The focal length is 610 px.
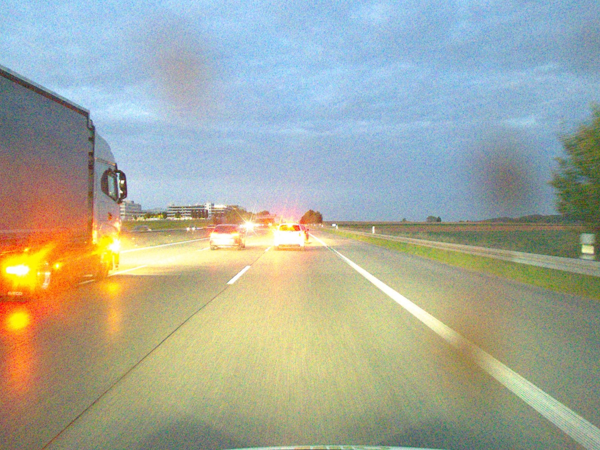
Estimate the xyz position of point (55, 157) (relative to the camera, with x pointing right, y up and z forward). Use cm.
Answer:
(-505, 133, 1261)

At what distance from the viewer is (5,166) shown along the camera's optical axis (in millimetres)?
10596

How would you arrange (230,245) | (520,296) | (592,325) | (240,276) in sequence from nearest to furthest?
1. (592,325)
2. (520,296)
3. (240,276)
4. (230,245)

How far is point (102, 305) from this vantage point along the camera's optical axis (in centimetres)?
1132

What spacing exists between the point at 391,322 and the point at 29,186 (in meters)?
7.09

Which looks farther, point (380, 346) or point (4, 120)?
point (4, 120)

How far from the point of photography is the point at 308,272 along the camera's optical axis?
752 inches

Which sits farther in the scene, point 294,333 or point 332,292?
point 332,292

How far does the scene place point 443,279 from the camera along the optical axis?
55.6 ft

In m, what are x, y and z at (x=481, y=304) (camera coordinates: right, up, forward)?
(3.48, -1.46, 11.56)

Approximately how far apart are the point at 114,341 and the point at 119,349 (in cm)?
58

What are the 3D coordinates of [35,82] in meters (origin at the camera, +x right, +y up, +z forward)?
(-5.06, 2.60, 11.65)

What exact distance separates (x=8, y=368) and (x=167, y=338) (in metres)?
2.13

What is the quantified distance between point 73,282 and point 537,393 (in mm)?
11317

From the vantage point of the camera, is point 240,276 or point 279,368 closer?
point 279,368

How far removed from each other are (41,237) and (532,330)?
9090 millimetres

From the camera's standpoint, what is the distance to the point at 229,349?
24.3 ft

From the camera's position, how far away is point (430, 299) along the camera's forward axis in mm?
12246

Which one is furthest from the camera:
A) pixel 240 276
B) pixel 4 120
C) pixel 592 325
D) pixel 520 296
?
pixel 240 276

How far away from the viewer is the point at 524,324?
930 centimetres

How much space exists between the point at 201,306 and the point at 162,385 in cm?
532

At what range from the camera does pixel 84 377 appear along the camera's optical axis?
235 inches

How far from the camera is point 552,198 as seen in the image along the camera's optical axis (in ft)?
68.9
